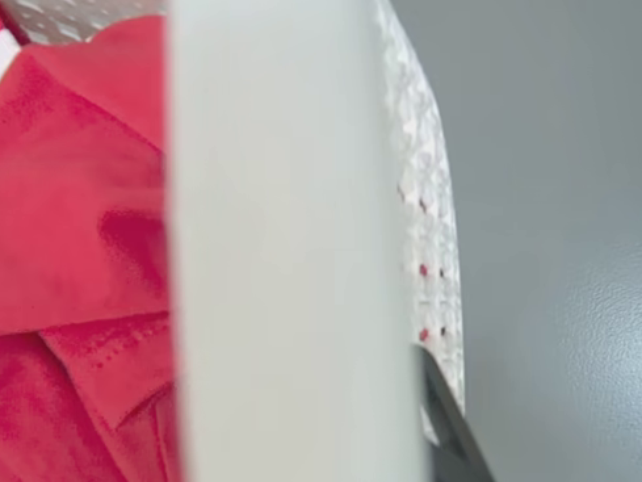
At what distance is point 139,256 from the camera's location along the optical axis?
118mm

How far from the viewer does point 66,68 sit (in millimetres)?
128

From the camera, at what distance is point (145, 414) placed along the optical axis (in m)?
0.12

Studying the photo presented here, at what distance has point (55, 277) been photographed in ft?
0.38

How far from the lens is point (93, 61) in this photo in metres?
0.13

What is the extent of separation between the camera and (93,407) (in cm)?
11.9

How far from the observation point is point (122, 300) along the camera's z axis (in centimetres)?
11.5

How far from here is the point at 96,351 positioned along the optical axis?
0.12m

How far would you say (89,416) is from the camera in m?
0.12
